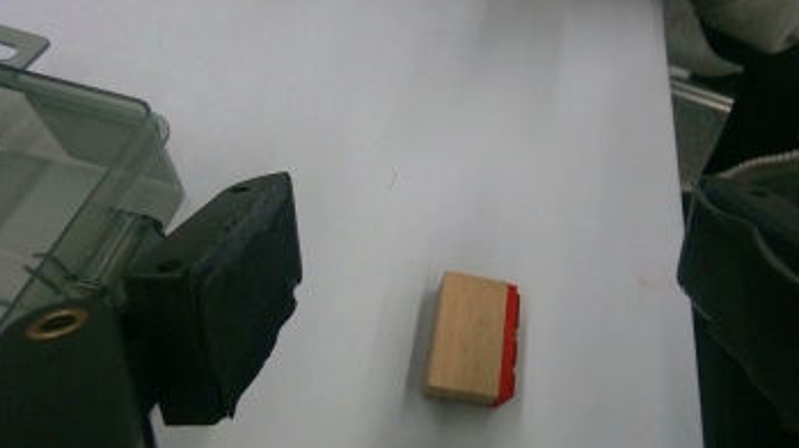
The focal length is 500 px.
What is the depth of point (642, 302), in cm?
17.9
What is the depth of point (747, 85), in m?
0.331
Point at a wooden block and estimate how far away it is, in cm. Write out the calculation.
Location: (470, 339)
Edges: (466, 400), (486, 279)
Apparent span = √((486 - 466)² + (400 - 279)²) = 123 px
True span ≈ 3.7 cm
Distance = focal length · true span / apparent span = 500 · 3.7 / 123 = 15.0 cm
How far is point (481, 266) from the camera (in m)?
0.174
